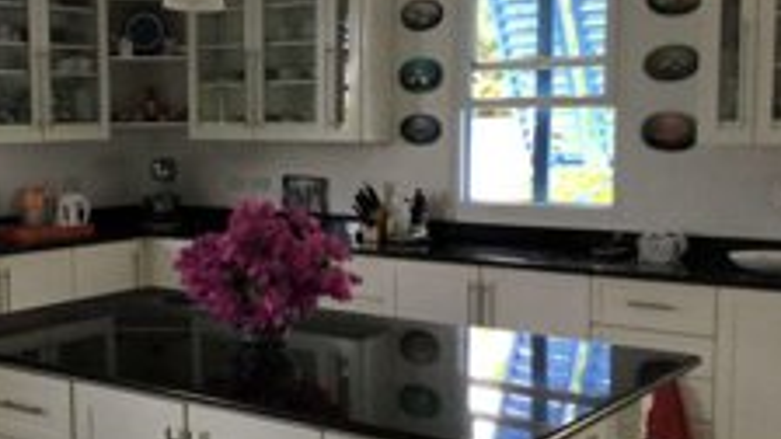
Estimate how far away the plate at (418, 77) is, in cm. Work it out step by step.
Opposite edges: (397, 74), (443, 74)
Actual size ≈ 24.7 cm
Size in pixels = 443 - 397 = 46 px
Focal length ≈ 1120 px
Distance = focal length · actual size / size in pixels = 1120 · 24.7 / 46 = 601.4 cm
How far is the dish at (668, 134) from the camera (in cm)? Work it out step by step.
Opposite edges: (640, 131), (697, 131)
Actual size ≈ 27.2 cm
Size in pixels = 697 - 640 = 57 px
Distance = focal length · actual size / size in pixels = 1120 · 27.2 / 57 = 534.5 cm
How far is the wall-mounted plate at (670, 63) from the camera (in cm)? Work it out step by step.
Opposite edges: (642, 63), (699, 63)
Actual size ≈ 26.2 cm
Size in pixels = 699 - 642 = 57 px
Distance = focal length · actual size / size in pixels = 1120 · 26.2 / 57 = 514.8 cm
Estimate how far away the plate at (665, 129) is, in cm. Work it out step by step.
Opposite edges: (640, 132), (697, 132)
Actual size ≈ 27.2 cm
Size in pixels = 697 - 640 = 57 px
Distance = focal length · actual size / size in pixels = 1120 · 27.2 / 57 = 534.5 cm
